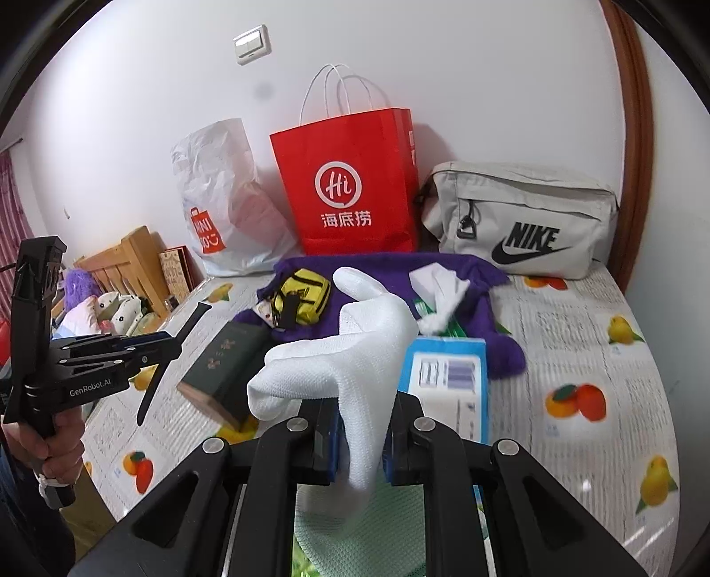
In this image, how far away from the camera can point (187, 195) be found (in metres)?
0.431

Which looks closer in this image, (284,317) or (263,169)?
(284,317)

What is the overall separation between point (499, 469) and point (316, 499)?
0.064 m

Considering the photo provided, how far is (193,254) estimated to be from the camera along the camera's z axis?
820 mm

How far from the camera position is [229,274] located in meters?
0.560

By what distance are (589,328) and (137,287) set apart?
1.514m

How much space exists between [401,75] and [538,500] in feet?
1.912

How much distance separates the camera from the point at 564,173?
0.341 m

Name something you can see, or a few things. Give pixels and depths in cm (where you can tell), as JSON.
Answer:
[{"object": "white glove", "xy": [355, 337], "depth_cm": 10.3}, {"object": "pale green cloth", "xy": [355, 533]}, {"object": "strap", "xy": [195, 318]}]

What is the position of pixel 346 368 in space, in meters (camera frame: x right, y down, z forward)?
(-0.004, 0.021, 0.084)

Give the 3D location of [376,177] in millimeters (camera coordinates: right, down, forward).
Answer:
(25, -199, 406)

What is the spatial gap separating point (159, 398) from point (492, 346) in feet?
1.536

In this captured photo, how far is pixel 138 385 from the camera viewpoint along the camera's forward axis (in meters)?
0.340

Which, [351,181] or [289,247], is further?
[289,247]

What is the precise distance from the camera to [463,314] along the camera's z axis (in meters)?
0.339

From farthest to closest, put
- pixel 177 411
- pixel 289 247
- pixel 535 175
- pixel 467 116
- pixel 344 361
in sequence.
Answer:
1. pixel 289 247
2. pixel 467 116
3. pixel 535 175
4. pixel 177 411
5. pixel 344 361

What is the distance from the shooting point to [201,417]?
29.1 cm

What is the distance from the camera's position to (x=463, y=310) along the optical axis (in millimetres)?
340
